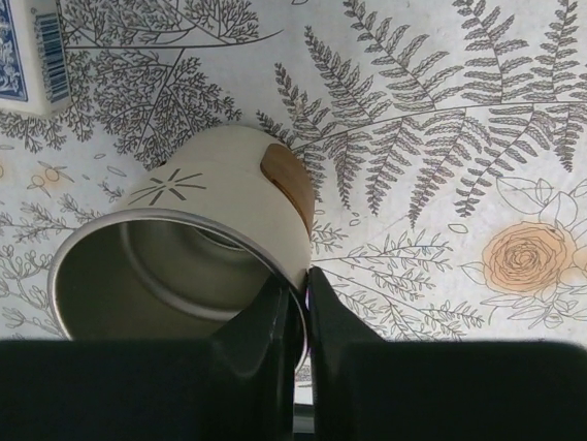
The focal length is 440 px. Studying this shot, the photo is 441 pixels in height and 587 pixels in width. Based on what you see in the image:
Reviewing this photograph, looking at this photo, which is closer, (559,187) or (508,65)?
(508,65)

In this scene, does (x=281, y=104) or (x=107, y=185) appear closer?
(x=281, y=104)

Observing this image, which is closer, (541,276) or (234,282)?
(234,282)

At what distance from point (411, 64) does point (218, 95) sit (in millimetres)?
77

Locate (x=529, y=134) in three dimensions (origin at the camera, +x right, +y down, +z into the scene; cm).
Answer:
(9.4, -3.4, 17.2)

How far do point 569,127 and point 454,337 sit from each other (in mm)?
117

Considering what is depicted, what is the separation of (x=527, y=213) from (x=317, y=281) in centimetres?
11.7

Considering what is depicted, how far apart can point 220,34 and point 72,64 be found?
0.213 ft

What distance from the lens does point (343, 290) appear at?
223mm

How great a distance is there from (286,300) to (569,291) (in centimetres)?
16.5

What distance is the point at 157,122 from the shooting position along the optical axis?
7.54 inches

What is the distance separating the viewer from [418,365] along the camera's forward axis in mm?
33

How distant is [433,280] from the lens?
21.2 centimetres

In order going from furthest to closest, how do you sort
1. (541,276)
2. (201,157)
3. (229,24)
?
1. (541,276)
2. (229,24)
3. (201,157)

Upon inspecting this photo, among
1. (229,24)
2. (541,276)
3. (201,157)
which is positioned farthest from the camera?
(541,276)

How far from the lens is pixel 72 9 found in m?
0.173

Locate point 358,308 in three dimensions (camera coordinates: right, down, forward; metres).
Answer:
(0.034, 0.045, 0.227)

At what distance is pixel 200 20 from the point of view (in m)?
0.168

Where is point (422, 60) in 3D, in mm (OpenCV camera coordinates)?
(48, -60, 164)

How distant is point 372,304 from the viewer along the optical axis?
0.737ft

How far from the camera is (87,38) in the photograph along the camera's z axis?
0.178 meters

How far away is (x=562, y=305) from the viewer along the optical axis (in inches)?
8.24
